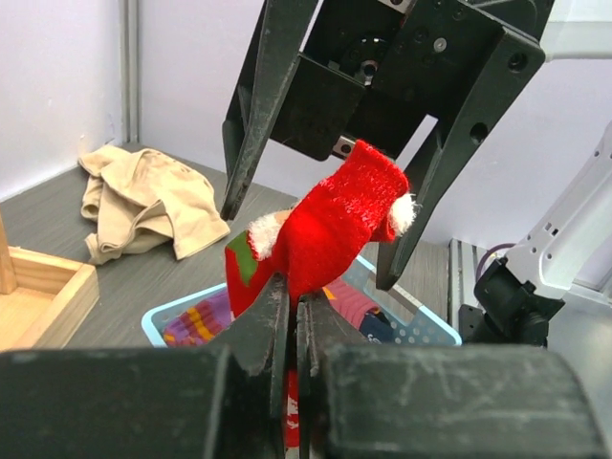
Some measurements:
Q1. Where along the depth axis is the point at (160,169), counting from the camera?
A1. Estimated at 0.708 m.

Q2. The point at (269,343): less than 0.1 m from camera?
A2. yes

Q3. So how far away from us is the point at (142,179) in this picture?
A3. It's 0.695 m away.

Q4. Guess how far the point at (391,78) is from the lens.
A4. Looks like 0.202 m.

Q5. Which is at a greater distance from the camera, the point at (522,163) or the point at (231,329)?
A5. That's the point at (522,163).

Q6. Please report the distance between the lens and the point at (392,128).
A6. Looks like 0.227 m.

